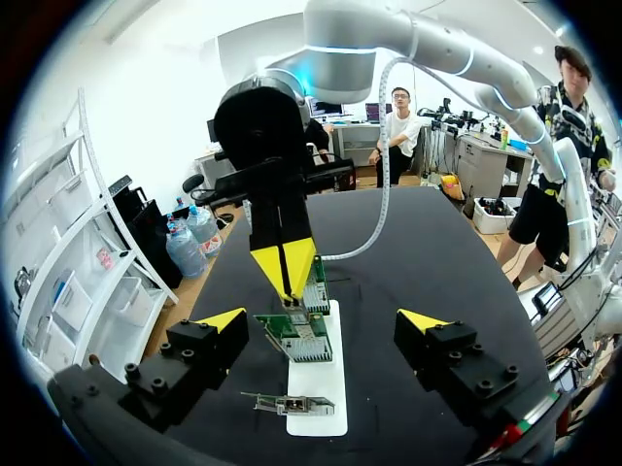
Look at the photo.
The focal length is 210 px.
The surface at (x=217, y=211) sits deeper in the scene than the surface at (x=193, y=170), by 1.1 ft.
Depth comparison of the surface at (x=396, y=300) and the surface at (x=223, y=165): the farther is the surface at (x=223, y=165).
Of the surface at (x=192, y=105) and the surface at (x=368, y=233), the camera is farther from the surface at (x=192, y=105).
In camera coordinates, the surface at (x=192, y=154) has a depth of 7.0 ft.
